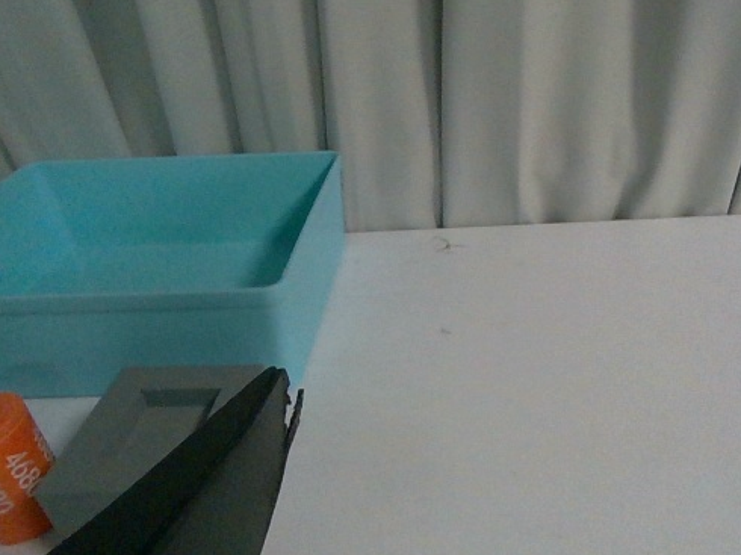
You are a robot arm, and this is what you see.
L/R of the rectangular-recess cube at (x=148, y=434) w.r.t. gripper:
Left
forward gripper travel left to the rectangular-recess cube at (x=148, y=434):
16cm
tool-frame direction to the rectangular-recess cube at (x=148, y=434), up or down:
Down
